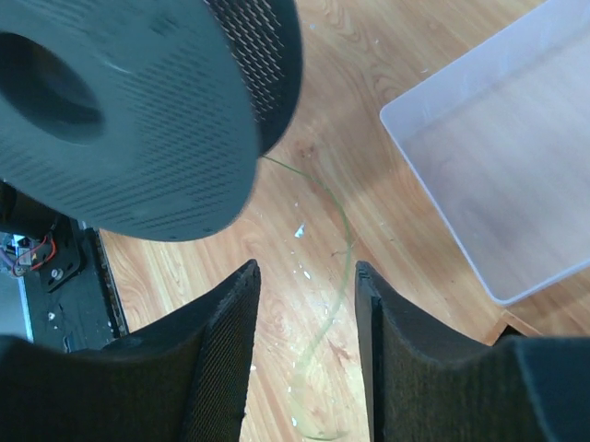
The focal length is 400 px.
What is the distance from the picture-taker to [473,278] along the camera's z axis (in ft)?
0.988

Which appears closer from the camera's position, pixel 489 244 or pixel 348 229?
pixel 489 244

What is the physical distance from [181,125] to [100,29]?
1.65 inches

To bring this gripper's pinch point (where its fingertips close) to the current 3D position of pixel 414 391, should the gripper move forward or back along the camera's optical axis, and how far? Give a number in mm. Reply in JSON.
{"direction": "back", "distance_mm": 97}

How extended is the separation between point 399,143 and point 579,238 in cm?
16.1

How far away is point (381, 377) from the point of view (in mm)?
79

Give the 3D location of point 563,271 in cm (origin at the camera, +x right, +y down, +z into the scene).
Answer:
(19.4, 3.6, 27.1)

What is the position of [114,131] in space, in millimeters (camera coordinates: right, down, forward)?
(-79, -40, 181)

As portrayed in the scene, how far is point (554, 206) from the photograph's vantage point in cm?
28.5

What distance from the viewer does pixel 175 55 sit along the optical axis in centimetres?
14.1

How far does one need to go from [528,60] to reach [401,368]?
353mm

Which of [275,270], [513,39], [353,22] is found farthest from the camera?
[353,22]

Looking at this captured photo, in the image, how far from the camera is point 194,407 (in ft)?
0.236

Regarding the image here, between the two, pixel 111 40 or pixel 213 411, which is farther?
pixel 111 40

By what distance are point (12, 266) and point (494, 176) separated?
2.010ft

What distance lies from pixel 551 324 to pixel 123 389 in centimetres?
30.5

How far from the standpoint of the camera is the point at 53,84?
0.197 m

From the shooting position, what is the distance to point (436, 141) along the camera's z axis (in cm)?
34.1

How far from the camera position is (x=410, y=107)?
12.57 inches

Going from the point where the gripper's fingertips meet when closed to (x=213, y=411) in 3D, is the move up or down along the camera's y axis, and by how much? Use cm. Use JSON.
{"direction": "down", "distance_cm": 2.1}

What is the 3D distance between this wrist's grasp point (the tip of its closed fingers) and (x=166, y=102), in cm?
8.6

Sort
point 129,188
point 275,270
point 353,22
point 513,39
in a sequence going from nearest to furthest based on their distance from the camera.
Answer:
point 129,188 < point 513,39 < point 275,270 < point 353,22

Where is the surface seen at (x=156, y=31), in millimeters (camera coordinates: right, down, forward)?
(-46, -64, 136)

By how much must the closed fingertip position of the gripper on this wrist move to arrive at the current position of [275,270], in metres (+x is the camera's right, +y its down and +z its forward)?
(-0.024, 0.029, 0.235)

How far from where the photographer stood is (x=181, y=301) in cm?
42.7

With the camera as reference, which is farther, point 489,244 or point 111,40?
point 489,244

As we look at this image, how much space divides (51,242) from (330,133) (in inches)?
15.49
